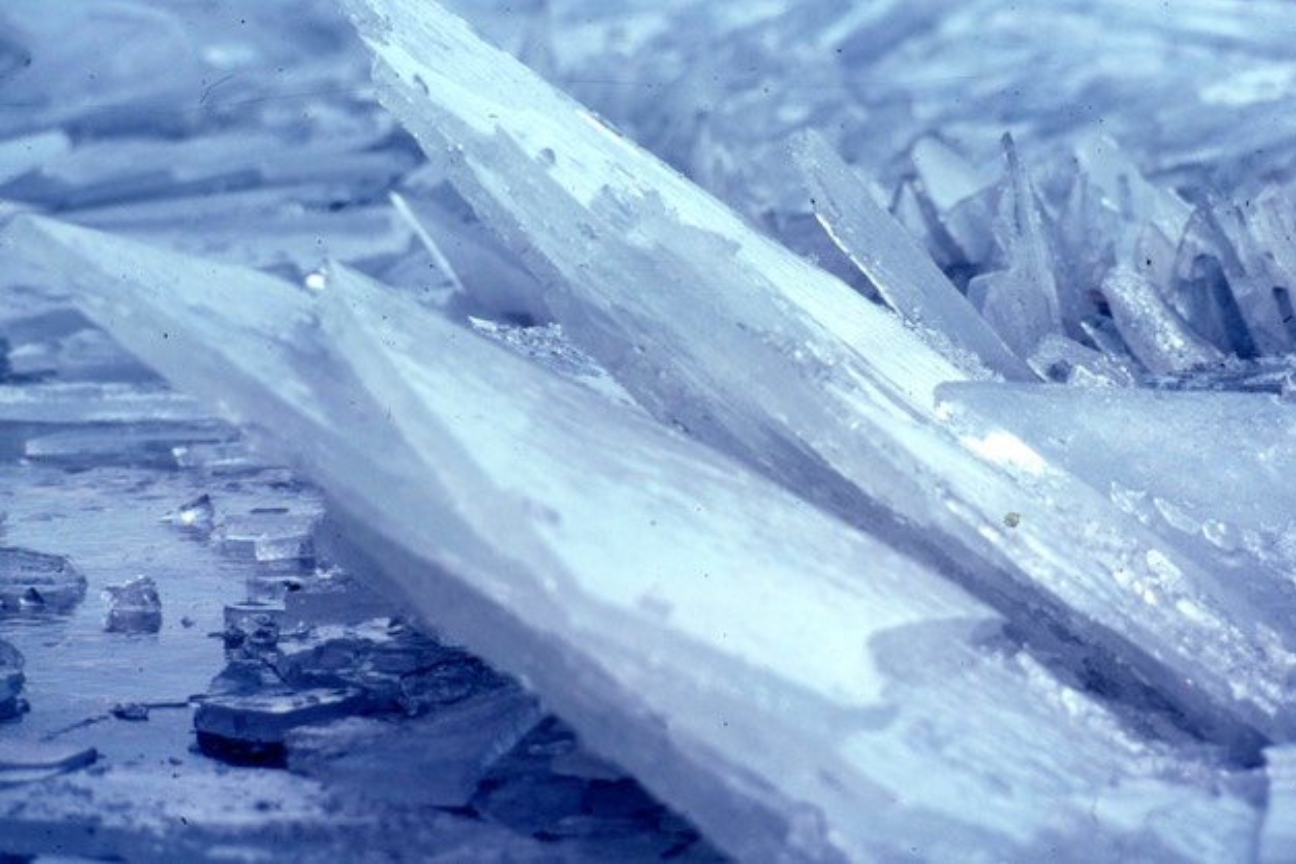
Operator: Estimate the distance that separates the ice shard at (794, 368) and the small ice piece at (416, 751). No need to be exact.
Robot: 41 cm.
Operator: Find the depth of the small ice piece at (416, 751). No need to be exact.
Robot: 173 cm.
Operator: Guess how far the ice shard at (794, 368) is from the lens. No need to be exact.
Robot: 170 cm.
